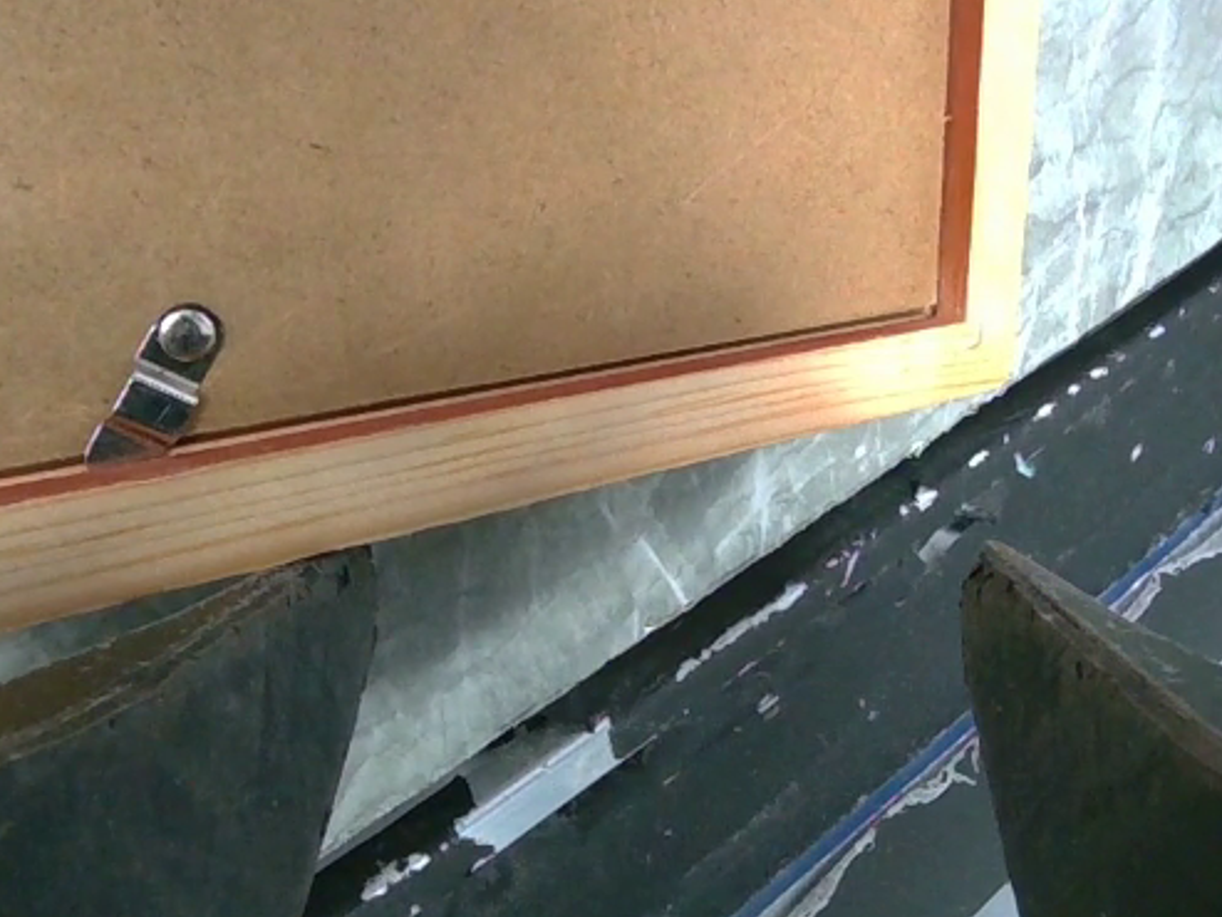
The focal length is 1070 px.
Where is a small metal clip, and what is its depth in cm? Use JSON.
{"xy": [145, 425], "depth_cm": 12.1}
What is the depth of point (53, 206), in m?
0.112
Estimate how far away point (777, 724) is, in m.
0.211
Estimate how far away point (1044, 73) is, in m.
0.212
